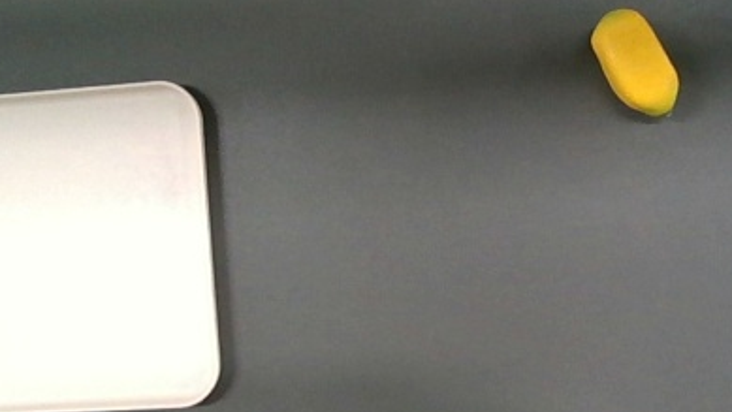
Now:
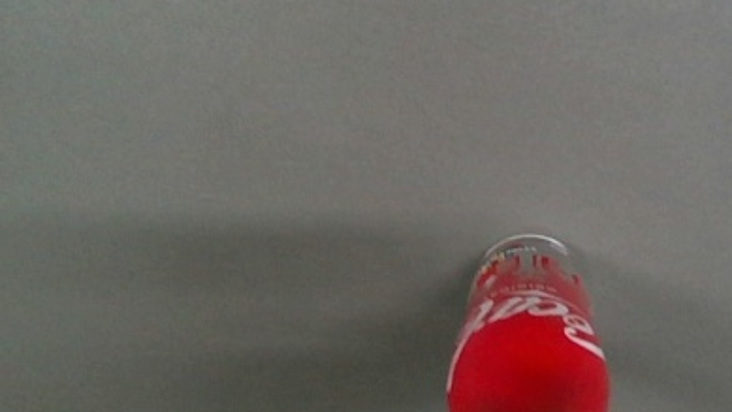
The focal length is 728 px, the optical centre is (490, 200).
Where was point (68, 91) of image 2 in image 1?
[296, 380]
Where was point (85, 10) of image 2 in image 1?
[305, 335]
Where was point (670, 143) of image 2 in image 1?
[633, 377]
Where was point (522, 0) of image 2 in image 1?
[542, 309]
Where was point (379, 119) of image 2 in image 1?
[470, 380]
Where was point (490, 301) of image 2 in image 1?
out of view
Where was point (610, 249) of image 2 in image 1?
out of view
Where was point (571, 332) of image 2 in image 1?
out of view
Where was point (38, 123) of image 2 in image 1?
[279, 399]
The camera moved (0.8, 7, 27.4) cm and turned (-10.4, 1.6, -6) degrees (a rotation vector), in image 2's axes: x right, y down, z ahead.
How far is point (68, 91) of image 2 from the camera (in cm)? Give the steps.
In image 1: (296, 380)
Lens distortion: small
Corrected for the turn = (296, 380) rotated by (10.4, -1.6, 6) degrees = (269, 224)
Disparity in x = 269 - 68 = 201 px
Pixels from centre = 269 - 490 = -221 px
Depth = (focal length * move right - pixels from centre * move ahead) / disparity = (728 * 0.8 - (-221) * 27.4) / 201 = (582.4 - (-6055.4)) / 201 = 6637.8 / 201 = 33.0 cm
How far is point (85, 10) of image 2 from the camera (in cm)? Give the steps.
In image 1: (305, 335)
Lens distortion: small
Corrected for the turn = (305, 335) rotated by (10.4, -1.6, 6) degrees = (280, 181)
Disparity in x = 280 - 85 = 195 px
Pixels from centre = 280 - 490 = -210 px
Depth = (focal length * move right - pixels from centre * move ahead) / disparity = (728 * 0.8 - (-210) * 27.4) / 195 = (582.4 - (-5754)) / 195 = 6336.4 / 195 = 32.5 cm
